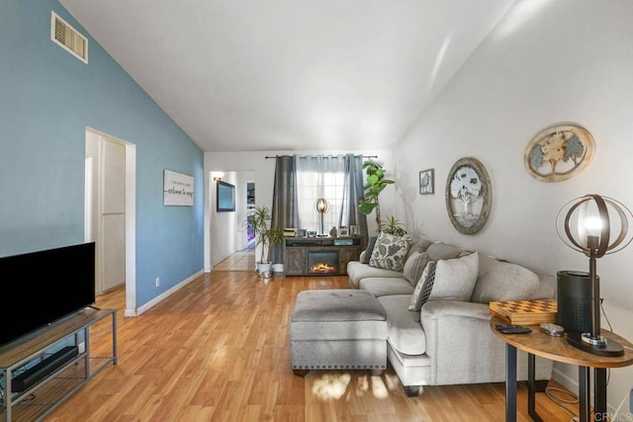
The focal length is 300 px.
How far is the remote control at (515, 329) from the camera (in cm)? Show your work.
Edges: (496, 328), (531, 330)
Physical size parallel to the image plane ≈ 17.8 cm
Size in the image = √((531 - 496)² + (330 - 328)²) = 35 px
Distance = focal length × physical size / size in the image = 300 × 17.8 / 35 = 152.6 cm
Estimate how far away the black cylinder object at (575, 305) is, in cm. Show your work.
Edges: (573, 270), (573, 332)
Physical size parallel to the image plane ≈ 29.6 cm
Size in the image = 332 - 270 = 62 px
Distance = focal length × physical size / size in the image = 300 × 29.6 / 62 = 143.2 cm
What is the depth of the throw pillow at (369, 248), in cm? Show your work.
Edges: (372, 236), (363, 263)
Physical size parallel to the image plane ≈ 40.6 cm
Size in the image = √((372 - 363)² + (263 - 236)²) = 28 px
Distance = focal length × physical size / size in the image = 300 × 40.6 / 28 = 435.0 cm
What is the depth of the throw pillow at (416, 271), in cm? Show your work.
Edges: (425, 252), (409, 282)
Physical size parallel to the image plane ≈ 37.0 cm
Size in the image = √((425 - 409)² + (282 - 252)²) = 34 px
Distance = focal length × physical size / size in the image = 300 × 37.0 / 34 = 326.5 cm
